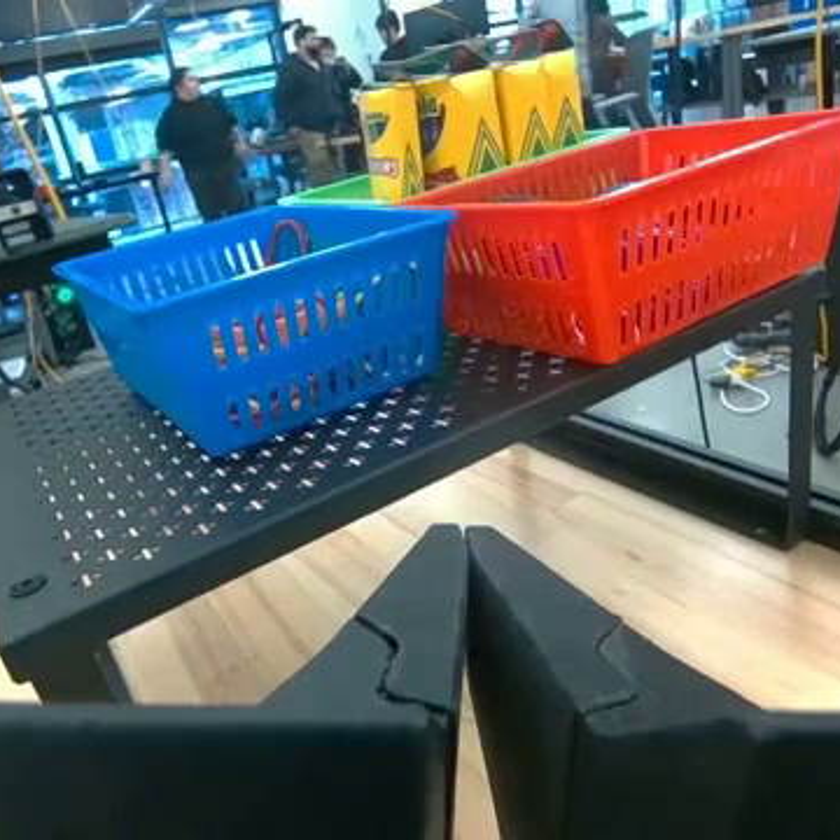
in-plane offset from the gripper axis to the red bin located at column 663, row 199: 7 centimeters to the right, 4 centimeters up.
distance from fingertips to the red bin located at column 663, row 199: 16 centimeters.
